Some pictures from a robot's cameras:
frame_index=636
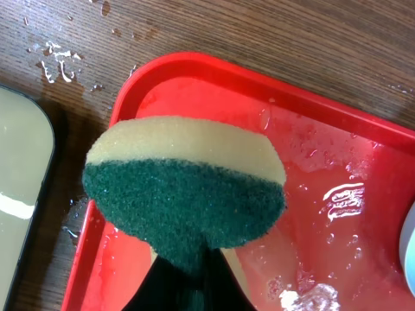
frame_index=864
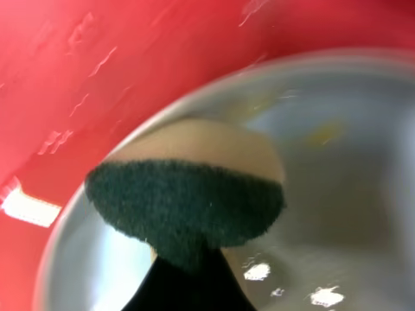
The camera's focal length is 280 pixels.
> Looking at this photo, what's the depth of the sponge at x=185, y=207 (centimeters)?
From the look of it, the sponge at x=185, y=207 is 8.1 centimeters from the camera.
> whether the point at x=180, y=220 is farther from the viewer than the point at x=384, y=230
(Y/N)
N
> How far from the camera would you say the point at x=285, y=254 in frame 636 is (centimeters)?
Seen from the camera, the point at x=285, y=254 in frame 636 lies at a depth of 23.2 centimeters.
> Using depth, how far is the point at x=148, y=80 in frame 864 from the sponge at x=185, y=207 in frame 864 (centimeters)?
The 3D distance between the point at x=148, y=80 in frame 864 and the sponge at x=185, y=207 in frame 864 comes to 4.2 centimeters.
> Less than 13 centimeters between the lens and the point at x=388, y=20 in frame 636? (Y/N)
N
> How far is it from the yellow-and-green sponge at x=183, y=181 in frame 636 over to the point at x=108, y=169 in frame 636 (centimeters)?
The segment joining the yellow-and-green sponge at x=183, y=181 in frame 636 and the point at x=108, y=169 in frame 636 has a length of 2.2 centimeters.
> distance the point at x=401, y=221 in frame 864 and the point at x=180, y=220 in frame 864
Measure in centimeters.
The straight-line distance between the point at x=401, y=221 in frame 864 and the point at x=180, y=220 in frame 864 is 9.1 centimeters.
